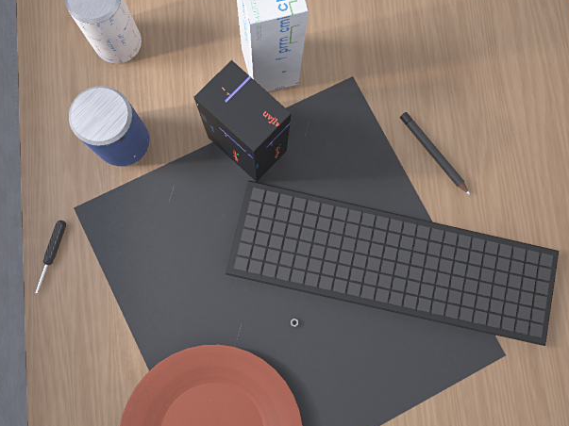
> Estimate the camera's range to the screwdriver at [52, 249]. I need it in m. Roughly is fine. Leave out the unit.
0.74
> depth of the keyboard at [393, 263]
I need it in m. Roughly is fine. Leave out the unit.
0.75
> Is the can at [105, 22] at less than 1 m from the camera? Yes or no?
yes
